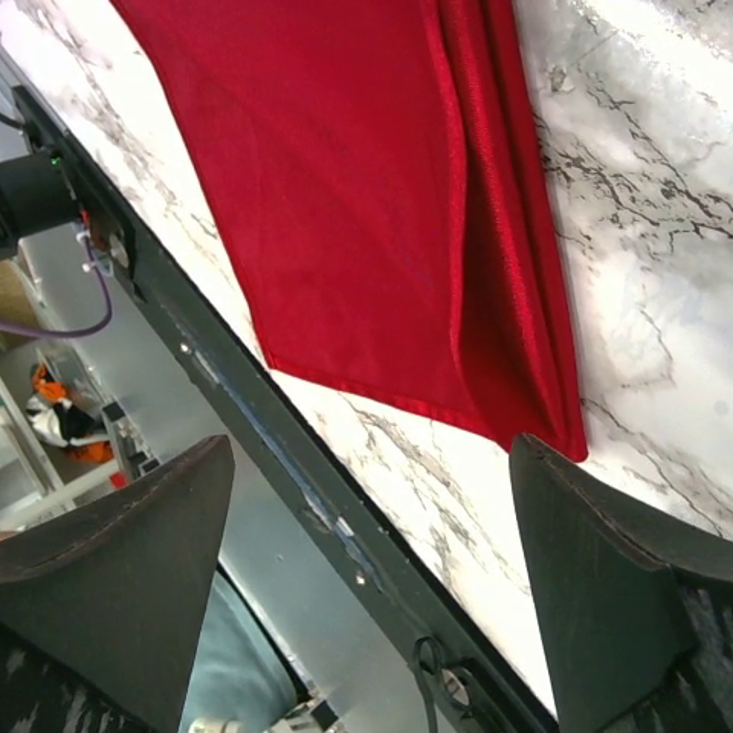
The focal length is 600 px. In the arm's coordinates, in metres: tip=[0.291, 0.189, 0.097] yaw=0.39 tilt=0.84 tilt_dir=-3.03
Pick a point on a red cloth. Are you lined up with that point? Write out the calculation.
Red cloth: at (361, 133)
Where the gripper would land if lowered vertically: (535, 338)
Offset right in the picture ≈ -0.090 m
Offset up in the picture ≈ 0.041 m
Picture right, in the arm's axes = (cos(yaw), sin(yaw)) = (cos(0.39), sin(0.39)) = (0.925, 0.380)
Picture up, in the arm's axes = (-sin(yaw), cos(yaw)) = (-0.380, 0.925)
Move = offset right × picture right + offset up × picture up = -0.090 × (0.925, 0.380) + 0.041 × (-0.380, 0.925) = (-0.099, 0.004) m
Goal = tip + move = (0.291, 0.189) + (-0.099, 0.004) = (0.192, 0.193) m
Length of the move = √((-0.099)² + 0.004²) = 0.099 m
Lined up (within 0.02 m)? 0.099 ≥ 0.02, so no
